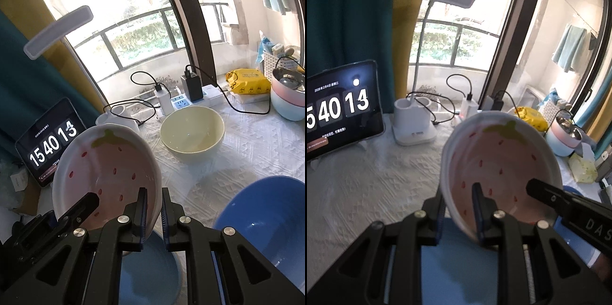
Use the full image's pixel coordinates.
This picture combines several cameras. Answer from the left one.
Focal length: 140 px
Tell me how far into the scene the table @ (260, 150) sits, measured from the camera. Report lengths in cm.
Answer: 23.1 centimeters
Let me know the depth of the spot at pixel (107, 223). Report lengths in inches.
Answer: 2.9 inches
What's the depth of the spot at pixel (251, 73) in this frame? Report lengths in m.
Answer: 0.282 meters
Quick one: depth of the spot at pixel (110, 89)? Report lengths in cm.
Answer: 169.7 centimeters
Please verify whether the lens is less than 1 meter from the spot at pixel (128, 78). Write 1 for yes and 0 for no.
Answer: 0
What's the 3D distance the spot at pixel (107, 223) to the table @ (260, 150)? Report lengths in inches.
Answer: 11.5 inches
